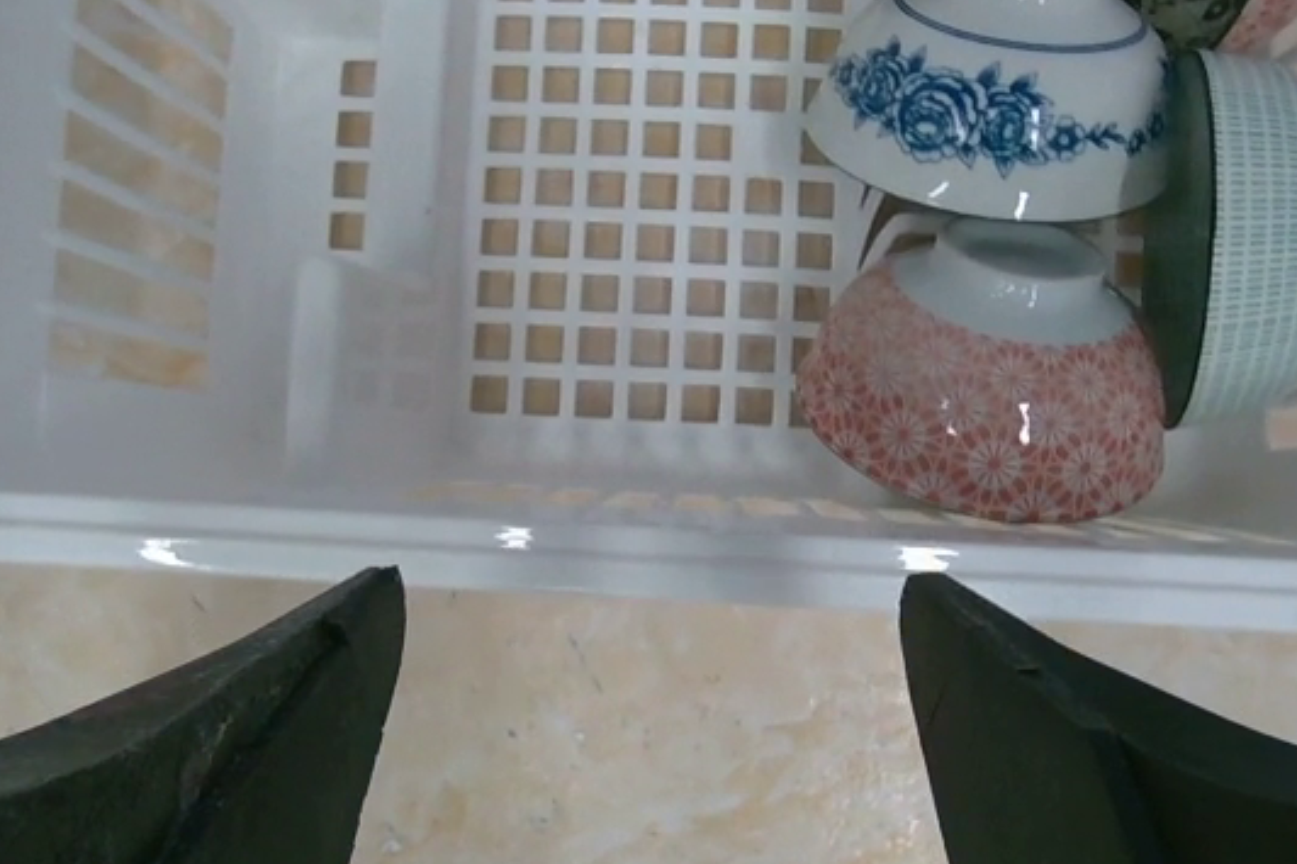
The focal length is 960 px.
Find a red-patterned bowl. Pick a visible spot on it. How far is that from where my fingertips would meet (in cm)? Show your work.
Where the fingertips would meet: pixel (652, 580), depth ≈ 14.9 cm
Red-patterned bowl: pixel (984, 400), depth ≈ 25.6 cm
Forward = object depth - fingertip depth = 25.6 - 14.9 = 10.7 cm
Right of the fingertips ≈ 8.6 cm
Down from the fingertips ≈ -3.4 cm
Total distance = √(forward² + right² + down²) = √(10.7² + 8.6² + (-3.4)²) = 14.1 cm
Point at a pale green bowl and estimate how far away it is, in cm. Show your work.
Position in the image: (1278, 237)
Edge pixels: (1269, 403), (1296, 73)
Apparent size = √((1296 - 1269)² + (403 - 73)²) = 331 px
Actual size ≈ 8.8 cm
Distance from the camera = focal length · actual size / apparent size = 960 · 8.8 / 331 = 25.5 cm
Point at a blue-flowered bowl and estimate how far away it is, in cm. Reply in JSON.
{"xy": [994, 105], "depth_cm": 26.1}
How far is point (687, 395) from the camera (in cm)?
35.6
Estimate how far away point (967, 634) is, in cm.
11.6
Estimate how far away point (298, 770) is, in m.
0.106
